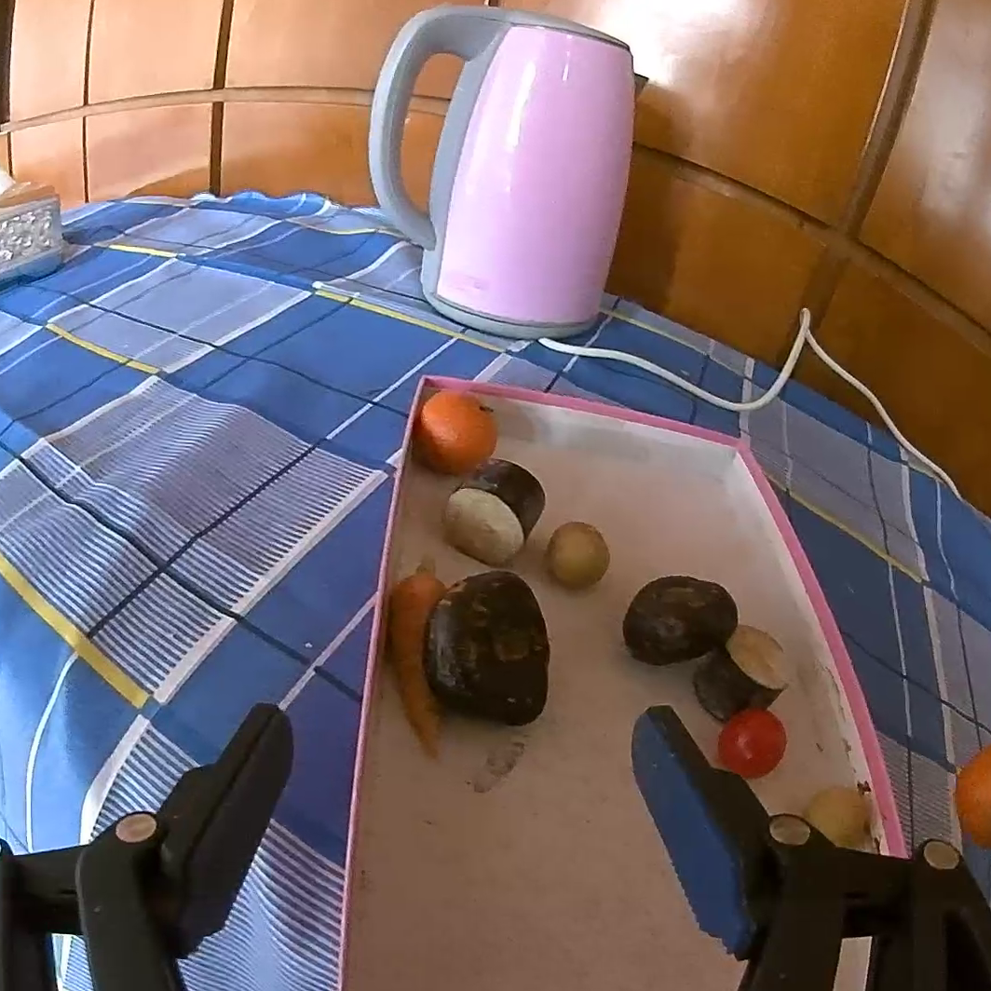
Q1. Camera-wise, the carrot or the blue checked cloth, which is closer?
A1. the carrot

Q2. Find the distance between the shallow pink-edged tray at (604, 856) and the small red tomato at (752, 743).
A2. 2.6 inches

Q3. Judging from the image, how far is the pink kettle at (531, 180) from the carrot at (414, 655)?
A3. 12.6 inches

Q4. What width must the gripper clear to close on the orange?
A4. 1.5 inches

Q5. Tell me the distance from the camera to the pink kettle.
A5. 12.7 inches

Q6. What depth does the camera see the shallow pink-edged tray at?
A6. 6.4 inches

